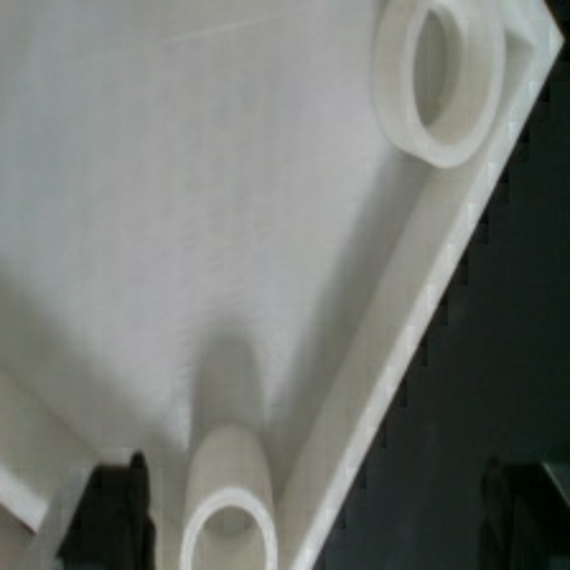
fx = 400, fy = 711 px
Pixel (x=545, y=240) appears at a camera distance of 7 in.
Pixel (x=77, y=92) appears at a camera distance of 5 in.
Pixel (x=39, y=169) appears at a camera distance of 5 in.
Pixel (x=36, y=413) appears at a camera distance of 5 in.
